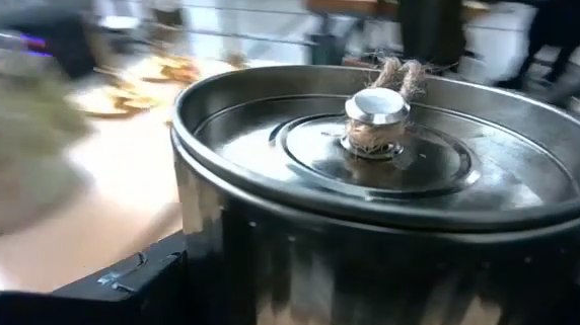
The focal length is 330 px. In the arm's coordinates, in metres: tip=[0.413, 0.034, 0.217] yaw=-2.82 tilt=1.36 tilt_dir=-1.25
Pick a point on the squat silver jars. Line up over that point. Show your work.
Squat silver jars: at (394, 184)
Going straight down, the gripper lands at: (344, 234)
Error right in the image ~ 0.008 m
Error up in the image ~ -0.020 m (measured in the arm's xy plane; from this camera angle, the point appears above the landing spot)
Image right, in the arm's axes = (cos(yaw), sin(yaw)) = (cos(-2.82), sin(-2.82)) = (-0.949, -0.316)
Image up, in the arm's axes = (-sin(yaw), cos(yaw)) = (0.316, -0.949)
Move = error right * image right + error up * image up = 0.008 * (-0.949, -0.316) + (-0.020) * (0.316, -0.949) = (-0.014, 0.016) m
Target = tip + move = (0.413, 0.034) + (-0.014, 0.016) = (0.399, 0.050) m
Distance to move = sqrt((-0.014)**2 + 0.016**2) = 0.021 m
Already lined up (within 0.02 m)? 0.021 >= 0.02, so no
